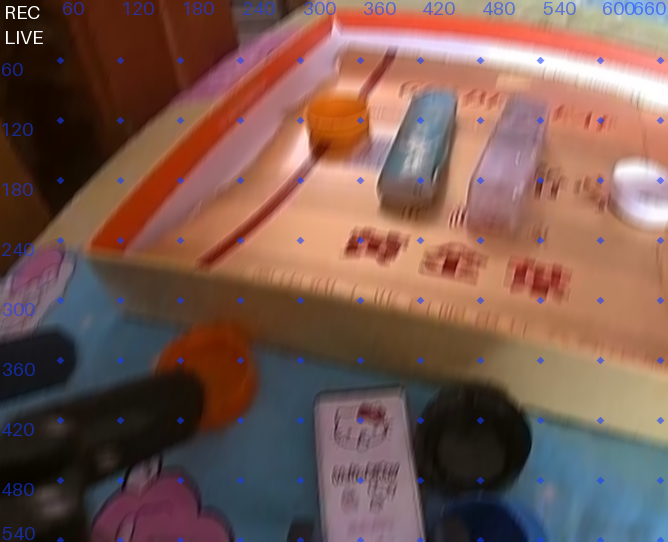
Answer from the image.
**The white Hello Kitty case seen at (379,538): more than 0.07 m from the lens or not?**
Yes

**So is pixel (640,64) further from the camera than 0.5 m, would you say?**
No

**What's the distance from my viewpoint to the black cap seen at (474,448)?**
0.128 m

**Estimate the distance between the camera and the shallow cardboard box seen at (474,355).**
0.132 m

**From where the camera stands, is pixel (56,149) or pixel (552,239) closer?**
Pixel (552,239)

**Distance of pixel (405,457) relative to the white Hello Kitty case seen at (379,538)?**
0.023 m

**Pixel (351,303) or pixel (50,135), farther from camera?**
Pixel (50,135)

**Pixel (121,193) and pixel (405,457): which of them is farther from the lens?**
Pixel (121,193)

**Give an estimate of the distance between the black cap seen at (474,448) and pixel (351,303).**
0.049 m

